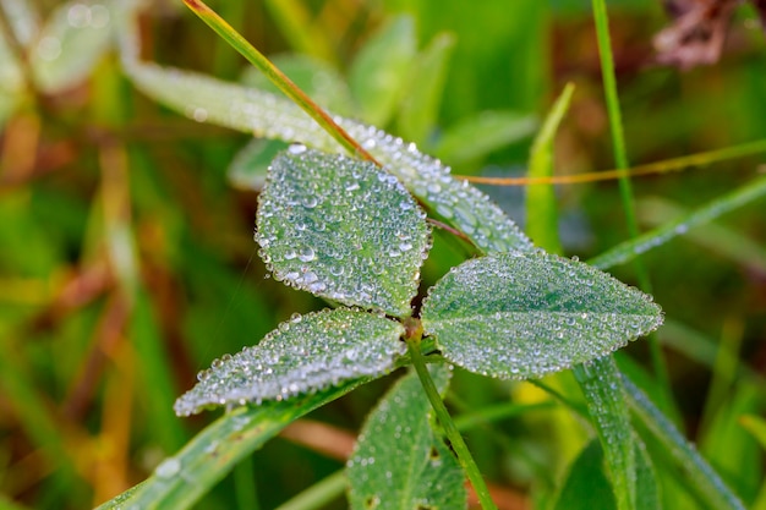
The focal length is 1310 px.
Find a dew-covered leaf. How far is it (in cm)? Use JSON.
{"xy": [308, 132], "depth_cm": 14.6}
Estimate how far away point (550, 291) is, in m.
0.11
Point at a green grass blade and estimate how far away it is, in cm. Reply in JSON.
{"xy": [545, 169], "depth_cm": 14.2}
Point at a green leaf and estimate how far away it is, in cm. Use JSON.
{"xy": [531, 313], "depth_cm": 10.9}
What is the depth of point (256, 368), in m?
0.10
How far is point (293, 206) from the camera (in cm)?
11.5
